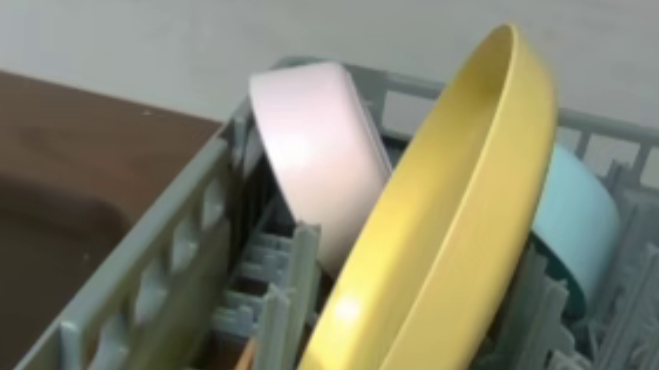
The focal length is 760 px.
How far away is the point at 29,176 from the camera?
50.1cm

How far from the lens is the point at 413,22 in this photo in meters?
0.571

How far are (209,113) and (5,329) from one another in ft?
1.016

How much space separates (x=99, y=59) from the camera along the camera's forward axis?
63.9cm

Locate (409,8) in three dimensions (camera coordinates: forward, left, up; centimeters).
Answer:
(56.8, -5.9, 12.8)

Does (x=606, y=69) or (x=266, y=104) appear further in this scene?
(x=606, y=69)

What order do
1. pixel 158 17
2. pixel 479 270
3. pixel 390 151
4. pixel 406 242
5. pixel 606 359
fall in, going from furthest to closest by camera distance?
1. pixel 158 17
2. pixel 390 151
3. pixel 606 359
4. pixel 406 242
5. pixel 479 270

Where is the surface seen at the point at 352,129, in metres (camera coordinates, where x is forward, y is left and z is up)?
(0.361, -0.011, 0.025)

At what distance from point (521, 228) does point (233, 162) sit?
0.745 ft

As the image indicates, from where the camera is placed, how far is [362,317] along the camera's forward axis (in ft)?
1.040

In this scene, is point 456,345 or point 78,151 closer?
point 456,345

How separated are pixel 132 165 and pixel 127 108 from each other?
3.95 inches

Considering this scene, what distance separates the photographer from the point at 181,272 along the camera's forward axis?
0.332m

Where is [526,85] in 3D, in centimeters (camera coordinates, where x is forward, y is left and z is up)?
(20.3, -5.2, 2.6)

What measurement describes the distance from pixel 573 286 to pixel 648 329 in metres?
0.084

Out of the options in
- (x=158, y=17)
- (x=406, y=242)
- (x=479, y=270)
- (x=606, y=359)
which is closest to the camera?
(x=479, y=270)

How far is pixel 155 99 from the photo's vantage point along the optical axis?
0.641 m

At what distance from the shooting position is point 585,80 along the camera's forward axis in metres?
0.559

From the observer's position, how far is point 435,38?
57.2cm

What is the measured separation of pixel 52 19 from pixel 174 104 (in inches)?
4.71

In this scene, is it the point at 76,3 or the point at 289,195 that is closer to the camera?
the point at 289,195

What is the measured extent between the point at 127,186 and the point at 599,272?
30.7 cm

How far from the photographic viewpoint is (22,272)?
0.403 metres
